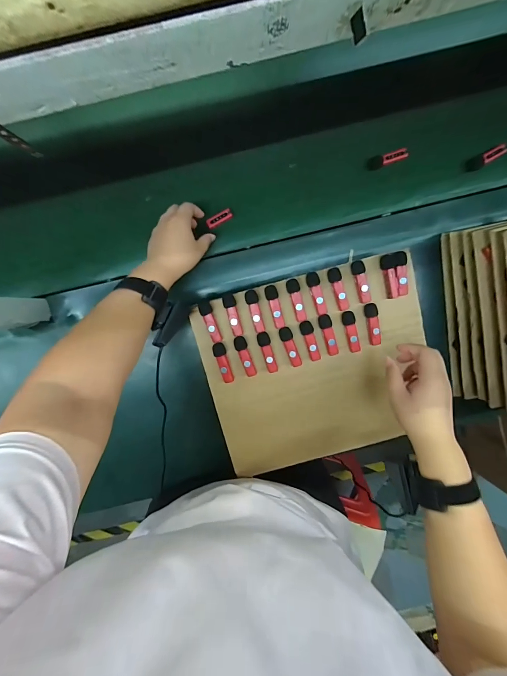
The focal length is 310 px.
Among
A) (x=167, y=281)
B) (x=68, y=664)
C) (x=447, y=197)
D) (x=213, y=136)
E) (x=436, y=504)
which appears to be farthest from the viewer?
(x=213, y=136)

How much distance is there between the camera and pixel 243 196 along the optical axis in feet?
1.778

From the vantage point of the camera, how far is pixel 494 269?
463mm

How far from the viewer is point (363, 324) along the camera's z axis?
483mm

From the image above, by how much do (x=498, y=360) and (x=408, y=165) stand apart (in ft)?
1.157

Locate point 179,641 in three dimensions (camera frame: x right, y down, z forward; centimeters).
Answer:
(-4.4, 17.9, 18.2)

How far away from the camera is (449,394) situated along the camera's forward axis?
386 millimetres

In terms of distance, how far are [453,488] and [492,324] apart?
0.929 ft

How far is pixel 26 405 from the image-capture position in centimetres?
26.3

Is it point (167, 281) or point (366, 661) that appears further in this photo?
point (167, 281)

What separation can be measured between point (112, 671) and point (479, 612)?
0.358 meters

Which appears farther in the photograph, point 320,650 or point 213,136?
point 213,136

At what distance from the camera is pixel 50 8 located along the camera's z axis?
88mm

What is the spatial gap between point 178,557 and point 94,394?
0.525 feet

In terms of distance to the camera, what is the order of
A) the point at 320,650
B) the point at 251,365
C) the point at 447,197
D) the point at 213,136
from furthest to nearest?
the point at 213,136 → the point at 447,197 → the point at 251,365 → the point at 320,650

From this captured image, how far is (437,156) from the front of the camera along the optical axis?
0.513 meters

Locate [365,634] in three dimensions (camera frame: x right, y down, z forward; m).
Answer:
(0.080, 0.213, 0.222)

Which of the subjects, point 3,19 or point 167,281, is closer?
point 3,19

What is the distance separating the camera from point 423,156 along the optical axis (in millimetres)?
513

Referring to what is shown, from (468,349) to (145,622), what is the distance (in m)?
0.580

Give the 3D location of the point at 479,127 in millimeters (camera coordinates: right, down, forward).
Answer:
(384, -359, 526)

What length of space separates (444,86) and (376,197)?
1.252ft

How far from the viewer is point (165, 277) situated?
425 millimetres
